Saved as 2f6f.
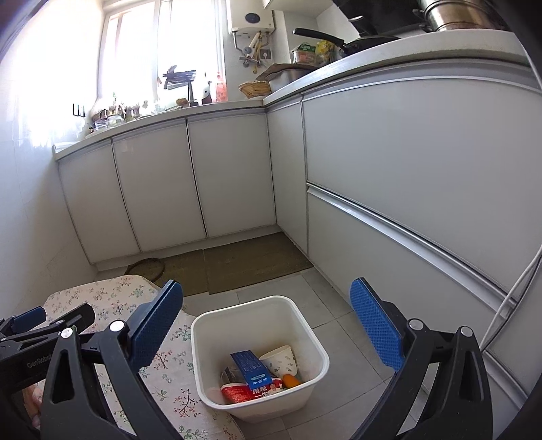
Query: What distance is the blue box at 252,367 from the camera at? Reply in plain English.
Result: The camera sees the blue box at 252,367 at a depth of 0.40 metres.
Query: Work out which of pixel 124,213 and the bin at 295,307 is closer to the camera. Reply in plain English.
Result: In the comparison between pixel 124,213 and the bin at 295,307, the closer to the camera is the bin at 295,307.
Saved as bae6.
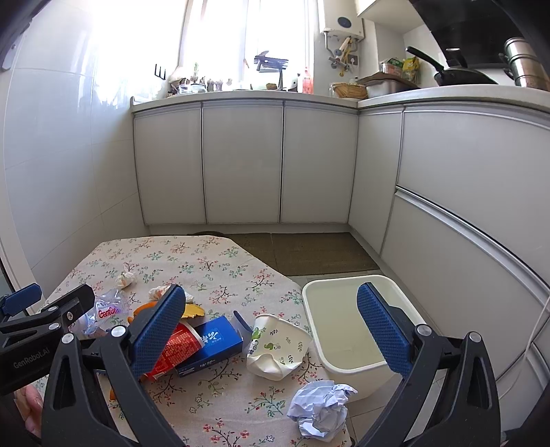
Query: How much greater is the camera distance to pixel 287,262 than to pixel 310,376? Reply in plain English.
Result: Seen from the camera, pixel 287,262 lies further off than pixel 310,376 by about 0.75 metres.
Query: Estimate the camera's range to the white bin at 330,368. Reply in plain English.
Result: The range from the camera to the white bin at 330,368 is 0.25 metres.
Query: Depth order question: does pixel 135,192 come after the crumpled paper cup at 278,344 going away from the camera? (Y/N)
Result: Y
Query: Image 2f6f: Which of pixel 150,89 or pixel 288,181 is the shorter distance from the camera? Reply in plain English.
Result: Of pixel 150,89 and pixel 288,181, the lower depth value goes to pixel 288,181.
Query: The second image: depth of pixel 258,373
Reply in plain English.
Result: Pixel 258,373 lies at roughly 0.23 metres from the camera.
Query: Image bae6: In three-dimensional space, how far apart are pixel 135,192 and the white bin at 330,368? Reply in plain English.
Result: The actual distance between pixel 135,192 and the white bin at 330,368 is close to 1.20 metres.
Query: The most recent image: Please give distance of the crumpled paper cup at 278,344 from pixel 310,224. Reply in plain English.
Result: As the crow flies, the crumpled paper cup at 278,344 to pixel 310,224 is 1.00 metres.
